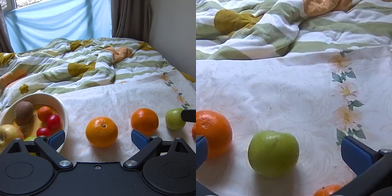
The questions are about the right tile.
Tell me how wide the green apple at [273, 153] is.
5.1 cm.

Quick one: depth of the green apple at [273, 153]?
19.6 cm.

